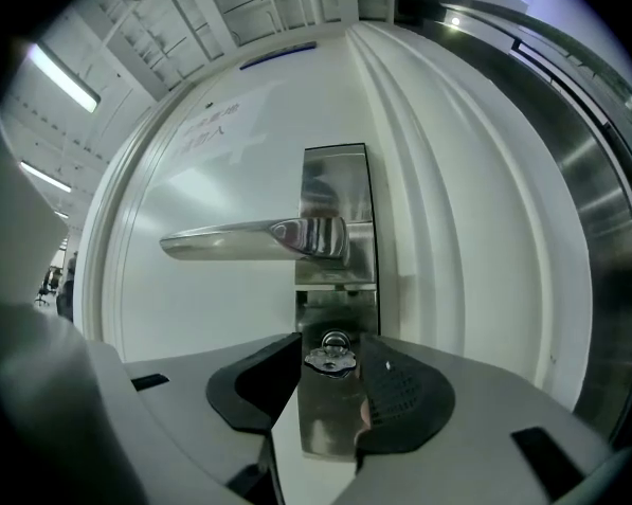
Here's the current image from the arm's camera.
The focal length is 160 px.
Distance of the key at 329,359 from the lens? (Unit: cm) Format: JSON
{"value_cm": 10}
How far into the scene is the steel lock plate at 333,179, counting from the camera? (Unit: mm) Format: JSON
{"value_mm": 142}
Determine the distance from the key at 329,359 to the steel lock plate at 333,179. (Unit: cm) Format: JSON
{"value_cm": 15}
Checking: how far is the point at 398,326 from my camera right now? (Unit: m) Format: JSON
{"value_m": 0.10}
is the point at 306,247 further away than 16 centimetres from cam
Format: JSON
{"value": false}
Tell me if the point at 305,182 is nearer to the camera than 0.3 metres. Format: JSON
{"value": true}
